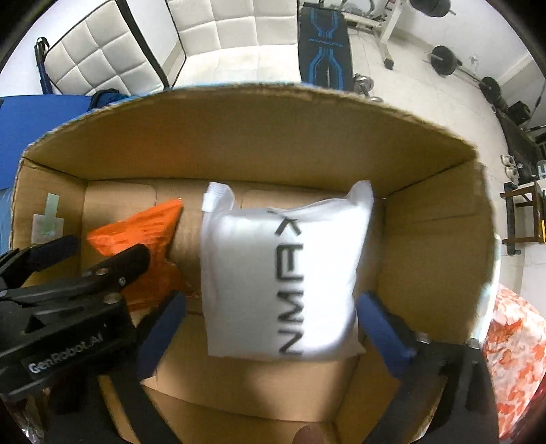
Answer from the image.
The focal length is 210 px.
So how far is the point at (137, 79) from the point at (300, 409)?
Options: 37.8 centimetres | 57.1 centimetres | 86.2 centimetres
86.2 centimetres
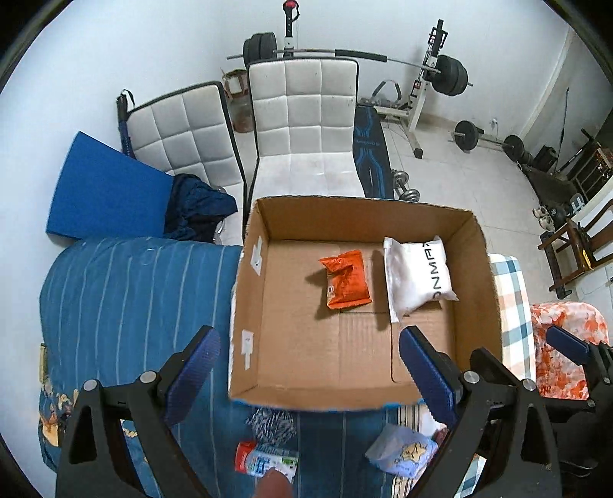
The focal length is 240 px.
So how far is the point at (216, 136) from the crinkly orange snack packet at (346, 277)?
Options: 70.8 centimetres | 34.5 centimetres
70.8 centimetres
